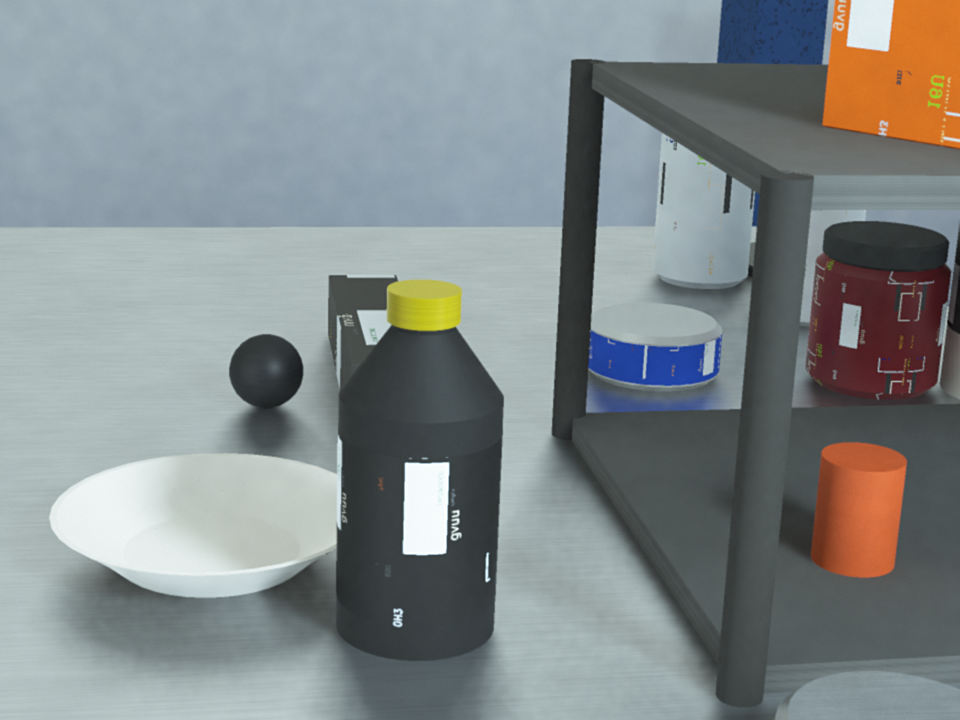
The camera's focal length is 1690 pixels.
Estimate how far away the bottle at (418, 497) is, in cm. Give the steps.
Actual size ~ 15.5 cm
Edges: (416, 660), (423, 279)
Apparent size = sqrt((423 - 416)**2 + (660 - 279)**2) = 381 px
Depth = focal length * actual size / apparent size = 1690 * 15.5 / 381 = 68.8 cm
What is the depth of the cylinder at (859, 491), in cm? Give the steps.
Actual size ~ 6.1 cm
Edges: (851, 576), (865, 443)
Apparent size = sqrt((865 - 851)**2 + (576 - 443)**2) = 134 px
Depth = focal length * actual size / apparent size = 1690 * 6.1 / 134 = 76.9 cm
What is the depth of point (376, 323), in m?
1.007
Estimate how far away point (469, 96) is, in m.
3.950
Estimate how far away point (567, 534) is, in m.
0.819
